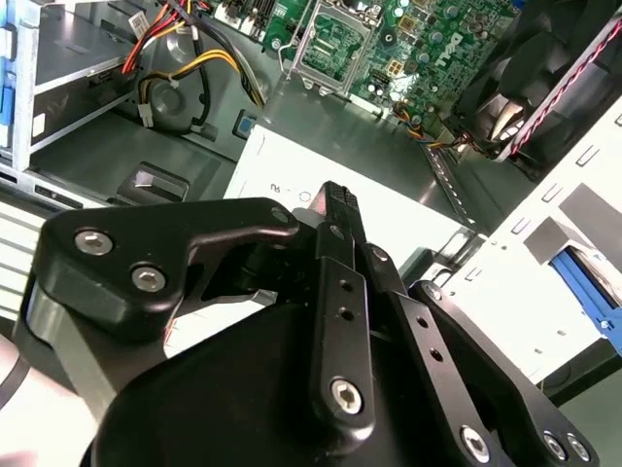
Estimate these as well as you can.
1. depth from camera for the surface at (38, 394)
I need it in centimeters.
Looks like 38.7 centimeters.
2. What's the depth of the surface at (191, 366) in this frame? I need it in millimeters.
Depth: 65 millimeters.
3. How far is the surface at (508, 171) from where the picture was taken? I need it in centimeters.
It's roughly 23.5 centimeters from the lens.
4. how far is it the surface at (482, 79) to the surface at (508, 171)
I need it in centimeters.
6.7 centimeters or so.
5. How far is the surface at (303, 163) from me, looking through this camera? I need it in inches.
The camera is 8.1 inches from the surface at (303, 163).
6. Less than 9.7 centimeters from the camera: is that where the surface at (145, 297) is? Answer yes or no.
yes
